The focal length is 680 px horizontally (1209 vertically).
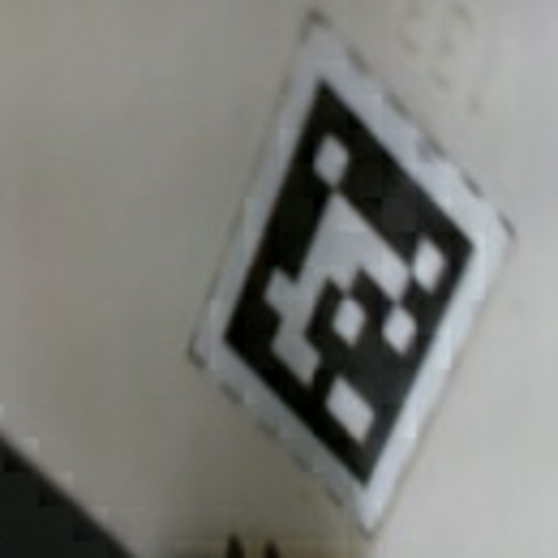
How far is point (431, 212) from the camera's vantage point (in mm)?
79

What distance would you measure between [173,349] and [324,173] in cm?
2.4

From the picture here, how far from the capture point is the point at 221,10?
0.070 meters

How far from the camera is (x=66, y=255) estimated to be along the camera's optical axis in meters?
0.071

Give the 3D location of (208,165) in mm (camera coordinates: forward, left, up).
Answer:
(71, 7, 7)

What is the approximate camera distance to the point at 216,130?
0.233 feet

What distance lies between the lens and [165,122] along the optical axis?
7.0 centimetres

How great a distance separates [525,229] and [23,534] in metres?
0.237

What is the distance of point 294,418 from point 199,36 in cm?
2.7

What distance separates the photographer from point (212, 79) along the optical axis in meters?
0.071

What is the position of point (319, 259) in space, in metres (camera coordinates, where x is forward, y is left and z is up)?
(0.088, -0.005, 0.001)

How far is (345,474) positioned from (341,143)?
2.3 cm

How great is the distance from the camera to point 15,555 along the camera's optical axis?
26.6 centimetres

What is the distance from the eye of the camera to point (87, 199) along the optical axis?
0.071 m

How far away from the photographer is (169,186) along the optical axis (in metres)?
0.071

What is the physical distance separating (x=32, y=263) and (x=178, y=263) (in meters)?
0.016

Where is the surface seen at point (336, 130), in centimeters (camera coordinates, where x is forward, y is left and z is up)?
(8.6, -0.7, 1.1)
